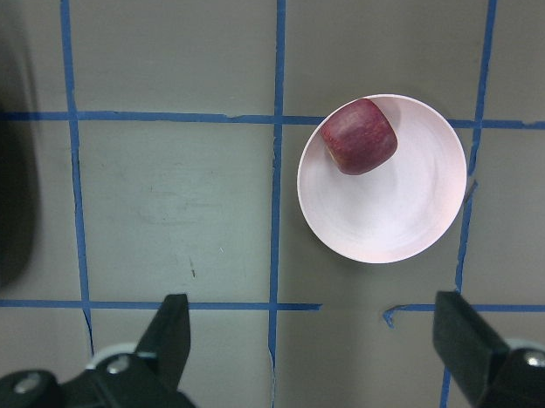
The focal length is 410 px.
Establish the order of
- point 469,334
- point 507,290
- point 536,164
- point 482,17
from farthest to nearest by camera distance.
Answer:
point 507,290, point 536,164, point 482,17, point 469,334

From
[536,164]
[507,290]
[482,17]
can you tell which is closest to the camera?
[482,17]

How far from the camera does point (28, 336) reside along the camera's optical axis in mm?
527

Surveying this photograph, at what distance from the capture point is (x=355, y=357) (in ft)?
1.765

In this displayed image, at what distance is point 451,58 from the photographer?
0.464m

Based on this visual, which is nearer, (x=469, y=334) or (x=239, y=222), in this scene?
(x=469, y=334)

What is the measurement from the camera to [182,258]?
1.668 feet

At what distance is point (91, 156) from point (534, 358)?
48.2 centimetres

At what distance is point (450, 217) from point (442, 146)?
0.276ft

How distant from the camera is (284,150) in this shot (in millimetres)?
483

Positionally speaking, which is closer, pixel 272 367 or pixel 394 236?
pixel 394 236

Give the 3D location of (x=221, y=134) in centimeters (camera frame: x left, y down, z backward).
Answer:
(6.0, -8.1, -47.9)

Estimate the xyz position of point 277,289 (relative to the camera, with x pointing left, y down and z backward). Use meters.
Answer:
(-0.006, 0.109, -0.518)

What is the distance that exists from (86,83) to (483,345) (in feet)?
1.568

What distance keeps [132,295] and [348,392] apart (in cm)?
31.4

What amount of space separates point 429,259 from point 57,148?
0.469 meters

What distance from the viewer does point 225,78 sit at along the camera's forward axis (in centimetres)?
46.6

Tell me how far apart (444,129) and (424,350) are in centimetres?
29.1

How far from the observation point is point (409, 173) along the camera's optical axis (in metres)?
0.485

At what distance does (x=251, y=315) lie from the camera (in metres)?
0.525

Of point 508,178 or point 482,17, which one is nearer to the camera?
point 482,17

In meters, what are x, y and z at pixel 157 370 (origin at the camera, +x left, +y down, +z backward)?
(0.031, 0.045, -0.111)

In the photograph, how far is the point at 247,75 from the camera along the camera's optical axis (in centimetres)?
46.5
